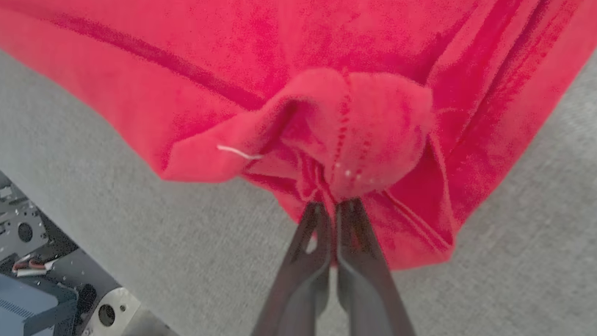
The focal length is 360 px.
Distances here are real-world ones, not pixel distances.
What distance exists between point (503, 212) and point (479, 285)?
25mm

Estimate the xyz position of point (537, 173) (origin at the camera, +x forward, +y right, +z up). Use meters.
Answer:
(0.103, 0.071, -0.002)

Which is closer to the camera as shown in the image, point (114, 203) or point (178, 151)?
point (178, 151)

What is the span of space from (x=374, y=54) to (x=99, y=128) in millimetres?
124

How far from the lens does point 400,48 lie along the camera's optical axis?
0.108 metres

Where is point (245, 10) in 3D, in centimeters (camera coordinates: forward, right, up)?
(12.3, -1.8, 5.4)

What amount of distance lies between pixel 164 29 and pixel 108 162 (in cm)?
6.7

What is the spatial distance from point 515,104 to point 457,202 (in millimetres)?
33

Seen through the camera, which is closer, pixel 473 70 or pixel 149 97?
pixel 473 70

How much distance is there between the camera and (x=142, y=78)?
0.136 metres

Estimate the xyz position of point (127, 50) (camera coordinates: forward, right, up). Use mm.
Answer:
(140, -65, 45)

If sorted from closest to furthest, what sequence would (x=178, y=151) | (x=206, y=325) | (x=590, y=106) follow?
(x=590, y=106) → (x=178, y=151) → (x=206, y=325)

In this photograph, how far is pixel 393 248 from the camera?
0.368ft

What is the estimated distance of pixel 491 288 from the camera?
114mm

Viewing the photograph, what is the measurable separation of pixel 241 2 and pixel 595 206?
12.8 centimetres

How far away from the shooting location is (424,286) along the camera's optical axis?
12.2 cm

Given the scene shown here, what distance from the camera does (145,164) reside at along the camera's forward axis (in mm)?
158

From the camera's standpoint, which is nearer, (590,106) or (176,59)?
(590,106)

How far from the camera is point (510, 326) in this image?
4.48 inches

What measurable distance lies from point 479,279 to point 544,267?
0.019 m

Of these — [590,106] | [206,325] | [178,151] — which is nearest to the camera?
[590,106]

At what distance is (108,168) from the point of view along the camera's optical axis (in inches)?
6.58

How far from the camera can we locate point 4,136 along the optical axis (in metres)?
0.193
